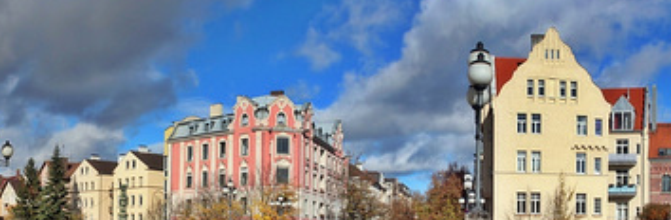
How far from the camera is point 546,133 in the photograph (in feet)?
196

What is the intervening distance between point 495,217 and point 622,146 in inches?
573

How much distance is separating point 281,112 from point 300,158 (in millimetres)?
4696

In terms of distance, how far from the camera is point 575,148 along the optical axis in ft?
197

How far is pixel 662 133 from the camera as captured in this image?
74.6m

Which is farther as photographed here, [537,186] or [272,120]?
[272,120]

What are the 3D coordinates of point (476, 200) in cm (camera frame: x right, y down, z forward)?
(282, 182, 1652)

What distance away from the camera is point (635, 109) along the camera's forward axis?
6929cm

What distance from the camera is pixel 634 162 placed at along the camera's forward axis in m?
65.8

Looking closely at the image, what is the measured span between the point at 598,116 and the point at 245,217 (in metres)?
30.6

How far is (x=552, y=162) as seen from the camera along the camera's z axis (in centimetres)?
5983

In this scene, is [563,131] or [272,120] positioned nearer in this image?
[563,131]

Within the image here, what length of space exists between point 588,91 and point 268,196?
26831 mm

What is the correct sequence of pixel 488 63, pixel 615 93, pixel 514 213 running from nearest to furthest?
pixel 488 63, pixel 514 213, pixel 615 93

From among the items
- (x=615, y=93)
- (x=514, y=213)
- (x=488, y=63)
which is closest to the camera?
(x=488, y=63)

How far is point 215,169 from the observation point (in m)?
78.7

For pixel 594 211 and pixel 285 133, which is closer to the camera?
pixel 594 211

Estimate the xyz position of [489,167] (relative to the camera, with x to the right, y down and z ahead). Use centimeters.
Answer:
(1193, 453, 6421)

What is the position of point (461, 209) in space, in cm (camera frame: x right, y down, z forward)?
(1181, 942, 7749)

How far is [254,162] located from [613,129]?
31086 mm

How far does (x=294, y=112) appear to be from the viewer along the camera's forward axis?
77.7 meters

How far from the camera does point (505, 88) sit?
59.8m

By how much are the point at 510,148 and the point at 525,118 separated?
2432 mm
